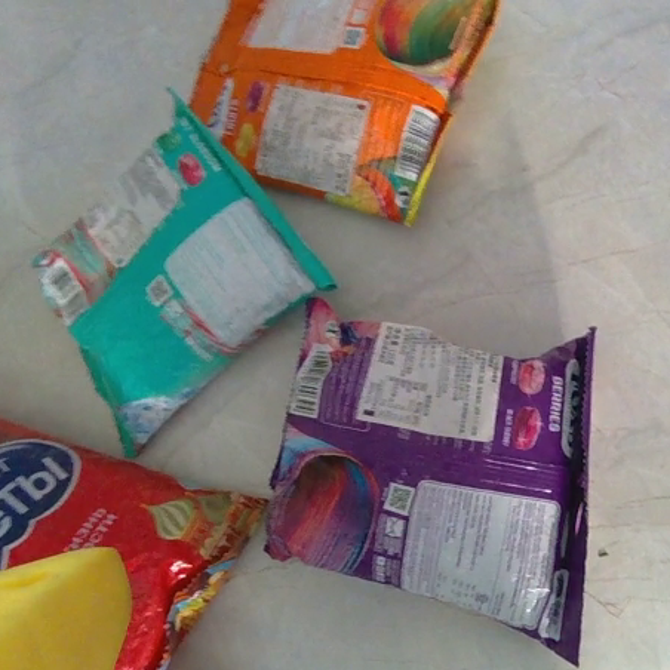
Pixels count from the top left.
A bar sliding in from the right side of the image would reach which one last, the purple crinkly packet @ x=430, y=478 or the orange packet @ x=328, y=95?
The orange packet
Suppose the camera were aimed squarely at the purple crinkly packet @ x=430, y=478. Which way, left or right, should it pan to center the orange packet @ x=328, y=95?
Left
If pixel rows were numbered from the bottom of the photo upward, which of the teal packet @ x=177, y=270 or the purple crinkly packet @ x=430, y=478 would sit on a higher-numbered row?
The teal packet
